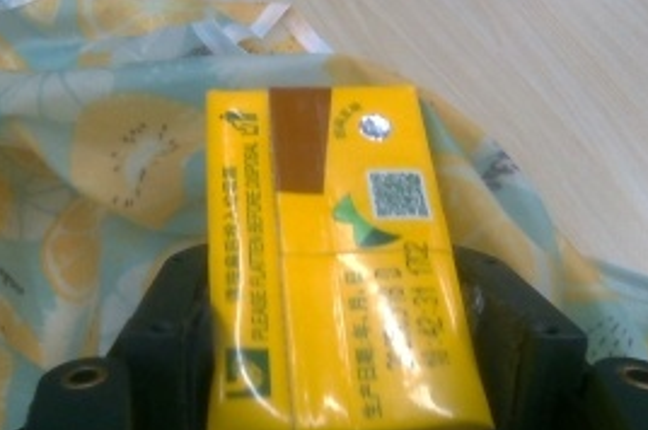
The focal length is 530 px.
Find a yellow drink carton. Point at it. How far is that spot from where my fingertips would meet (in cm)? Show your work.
Where the fingertips would meet: at (321, 279), depth ≈ 11.2 cm
Yellow drink carton: at (346, 380), depth ≈ 7.8 cm
Forward = object depth - fingertip depth = 7.8 - 11.2 = -3.4 cm
Right of the fingertips ≈ 0.1 cm
Down from the fingertips ≈ 1.3 cm
Straight-line distance = √(forward² + right² + down²) = √((-3.4)² + 0.1² + 1.3²) = 3.6 cm
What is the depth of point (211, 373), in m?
0.080
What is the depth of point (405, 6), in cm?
27.5
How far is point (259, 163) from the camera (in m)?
0.095
